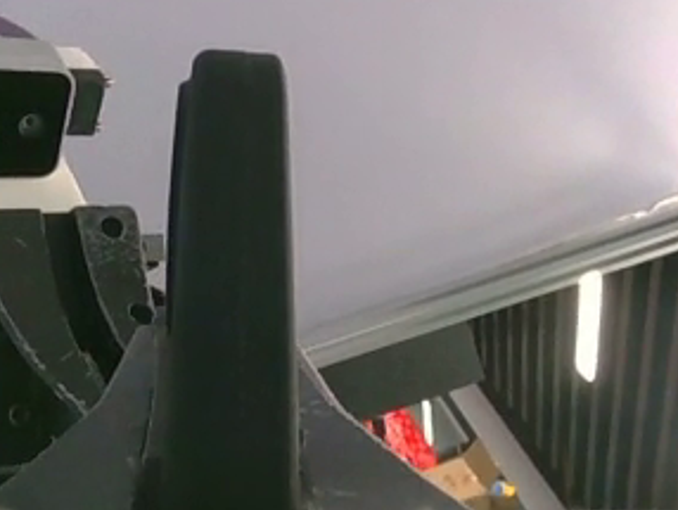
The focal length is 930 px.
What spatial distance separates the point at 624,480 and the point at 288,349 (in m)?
4.475

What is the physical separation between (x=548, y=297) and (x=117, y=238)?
13.837ft

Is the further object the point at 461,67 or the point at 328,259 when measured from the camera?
the point at 328,259

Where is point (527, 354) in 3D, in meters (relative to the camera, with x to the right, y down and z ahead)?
(0.860, 0.460, 4.425)

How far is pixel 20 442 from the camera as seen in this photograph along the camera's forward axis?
0.255 metres

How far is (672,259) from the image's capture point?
3.406 meters

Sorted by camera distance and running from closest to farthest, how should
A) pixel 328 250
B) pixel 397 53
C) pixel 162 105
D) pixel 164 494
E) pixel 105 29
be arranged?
pixel 164 494
pixel 105 29
pixel 162 105
pixel 397 53
pixel 328 250

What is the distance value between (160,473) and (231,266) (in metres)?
0.023

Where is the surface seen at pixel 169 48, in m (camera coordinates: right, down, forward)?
(-0.135, -0.163, 0.721)

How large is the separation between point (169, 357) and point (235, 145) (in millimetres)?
28

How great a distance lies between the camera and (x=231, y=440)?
86 mm

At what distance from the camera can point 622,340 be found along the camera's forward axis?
391.3 cm

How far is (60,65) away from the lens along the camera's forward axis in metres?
0.291

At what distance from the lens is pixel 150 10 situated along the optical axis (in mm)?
698

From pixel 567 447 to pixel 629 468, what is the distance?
372mm

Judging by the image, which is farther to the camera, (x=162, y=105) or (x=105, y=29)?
(x=162, y=105)

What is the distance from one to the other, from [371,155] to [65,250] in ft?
1.929

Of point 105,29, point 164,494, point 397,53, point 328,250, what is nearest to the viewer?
point 164,494

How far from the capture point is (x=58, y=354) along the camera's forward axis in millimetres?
246

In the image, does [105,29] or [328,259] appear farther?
[328,259]

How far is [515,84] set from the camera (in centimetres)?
86.4

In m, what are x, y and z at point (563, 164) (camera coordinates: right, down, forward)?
(0.219, -0.090, 0.943)

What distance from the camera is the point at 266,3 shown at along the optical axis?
730 mm
